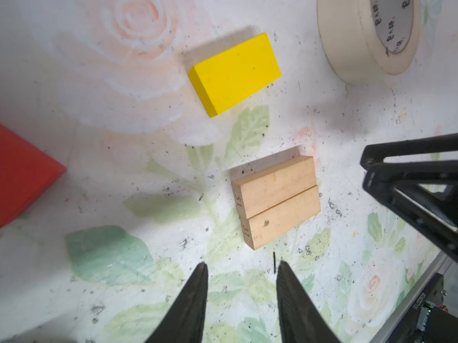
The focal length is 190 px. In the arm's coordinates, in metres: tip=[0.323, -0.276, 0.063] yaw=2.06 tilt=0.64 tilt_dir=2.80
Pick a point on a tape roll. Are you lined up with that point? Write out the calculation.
Tape roll: pixel (369, 31)
Where the gripper would land, going straight down: (206, 237)
Gap right in the picture: about 0.128 m
Gap up in the picture: about 0.149 m
Picture right, in the arm's axes = (cos(yaw), sin(yaw)) = (cos(2.06), sin(2.06)) = (-0.470, 0.883)
Picture up, in the arm's axes = (-sin(yaw), cos(yaw)) = (-0.883, -0.470)
Move = gap right * picture right + gap up * picture up = 0.128 * (-0.470, 0.883) + 0.149 * (-0.883, -0.470) = (-0.192, 0.043) m
Goal = tip + move = (0.323, -0.276) + (-0.192, 0.043) = (0.131, -0.233) m
Distance to move = sqrt((-0.192)^2 + 0.043^2) = 0.197 m
Lined up (within 0.02 m)? 0.197 >= 0.02, so no
